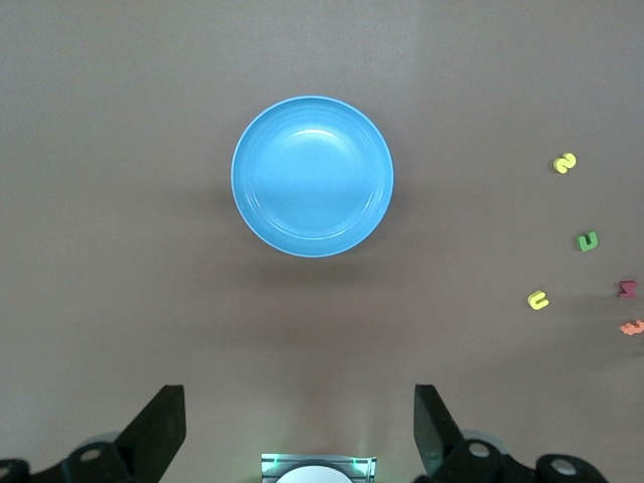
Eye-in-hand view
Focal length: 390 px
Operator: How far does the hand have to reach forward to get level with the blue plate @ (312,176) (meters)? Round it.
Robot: About 0.34 m, forward only.
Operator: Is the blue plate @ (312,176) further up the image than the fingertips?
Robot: Yes.
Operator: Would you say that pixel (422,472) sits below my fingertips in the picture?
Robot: Yes.
